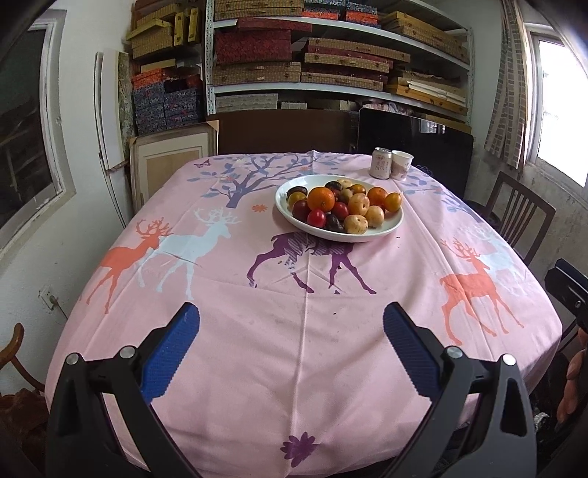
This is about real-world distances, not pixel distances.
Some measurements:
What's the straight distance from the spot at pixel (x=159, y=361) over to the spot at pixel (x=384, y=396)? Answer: 19.8 centimeters
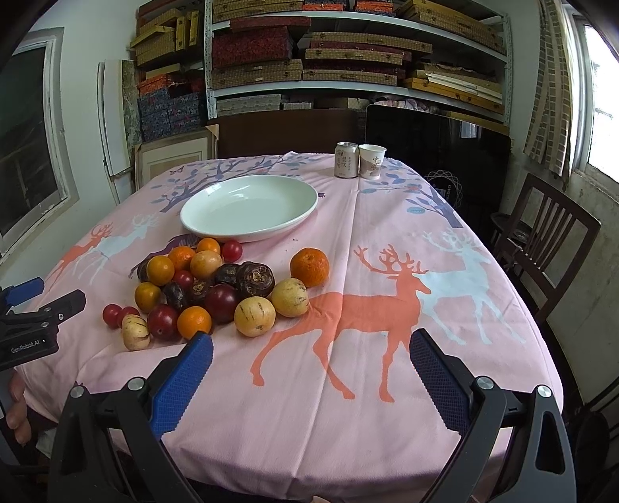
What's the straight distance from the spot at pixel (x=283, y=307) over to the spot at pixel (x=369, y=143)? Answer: 122.0 centimeters
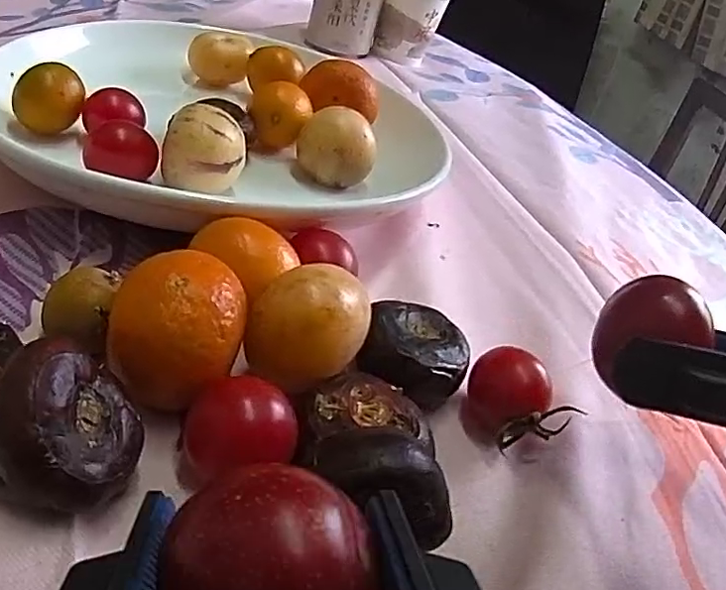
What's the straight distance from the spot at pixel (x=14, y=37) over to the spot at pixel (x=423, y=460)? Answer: 48.7 centimeters
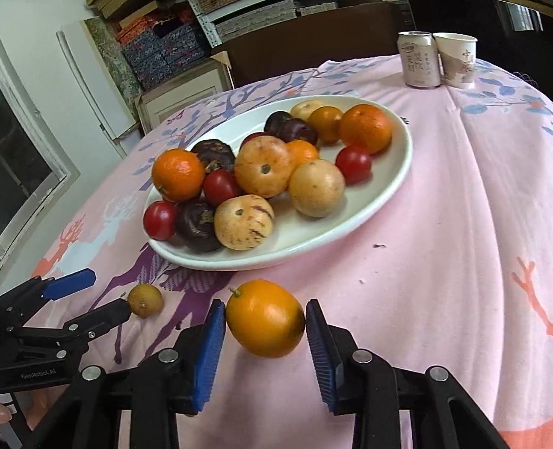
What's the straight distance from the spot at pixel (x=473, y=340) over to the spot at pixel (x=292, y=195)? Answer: 14.7 centimeters
